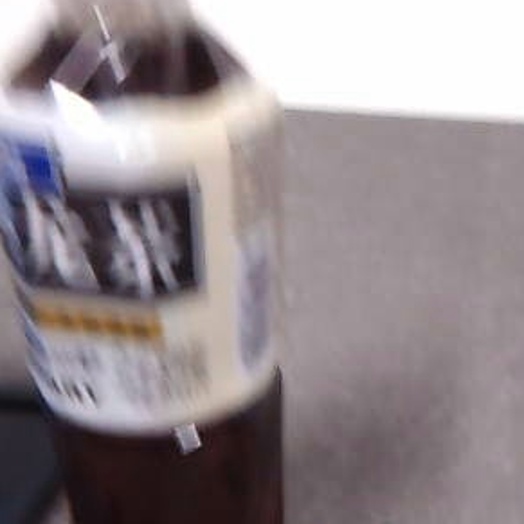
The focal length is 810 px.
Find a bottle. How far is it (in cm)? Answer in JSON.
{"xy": [132, 135], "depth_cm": 14.9}
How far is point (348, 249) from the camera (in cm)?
47.3
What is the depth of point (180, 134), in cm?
15.2
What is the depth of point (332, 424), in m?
0.34
